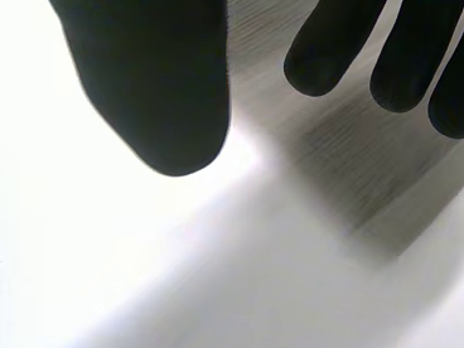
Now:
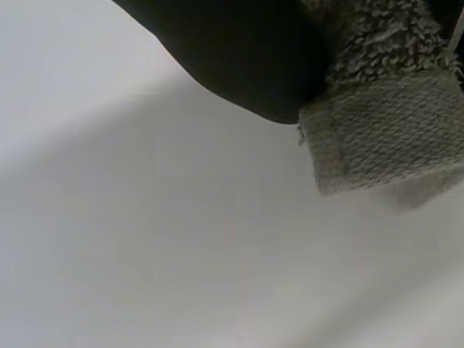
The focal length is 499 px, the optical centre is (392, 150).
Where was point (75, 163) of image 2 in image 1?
out of view
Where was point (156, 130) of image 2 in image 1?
out of view
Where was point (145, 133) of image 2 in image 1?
out of view
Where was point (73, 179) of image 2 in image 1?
out of view
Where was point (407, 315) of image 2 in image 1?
out of view
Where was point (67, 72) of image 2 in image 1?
out of view
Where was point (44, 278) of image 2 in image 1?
out of view
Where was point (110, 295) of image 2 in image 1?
out of view
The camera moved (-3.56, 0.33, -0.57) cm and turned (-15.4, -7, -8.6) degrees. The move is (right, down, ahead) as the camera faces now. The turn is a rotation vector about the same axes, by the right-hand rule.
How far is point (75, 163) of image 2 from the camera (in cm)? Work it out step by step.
Match in image 1: out of view, so can't triangulate
Depth by eye ≈ 16.0 cm
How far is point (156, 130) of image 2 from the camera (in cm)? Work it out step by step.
Match in image 1: out of view, so can't triangulate
Depth by eye ≈ 16.9 cm
